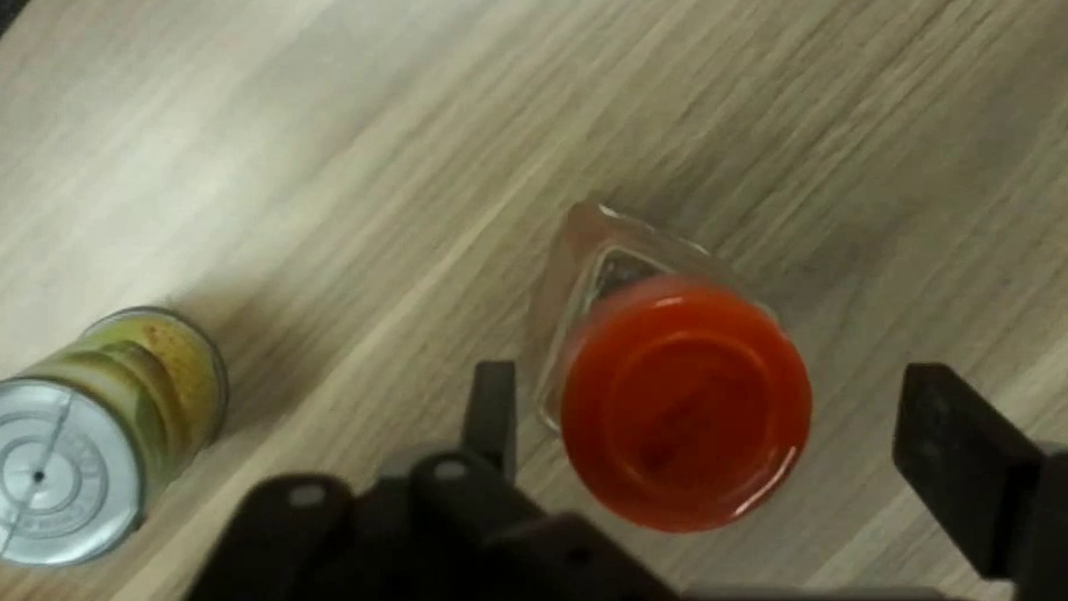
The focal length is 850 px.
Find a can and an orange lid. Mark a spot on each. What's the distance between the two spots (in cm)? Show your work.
Can: pixel (62, 449), depth: about 18.7 cm
Orange lid: pixel (686, 402), depth: about 14.5 cm
Difference in the image plane: about 13.1 cm
Depth difference = 18.7 - 14.5 = 4.2 cm
Total distance = sqrt(difference in the image plane^2 + depth difference^2) = sqrt(13.1^2 + 4.2^2) = 13.8 cm
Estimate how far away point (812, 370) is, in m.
0.259
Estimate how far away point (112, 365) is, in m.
0.202
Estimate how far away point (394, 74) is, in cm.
23.5
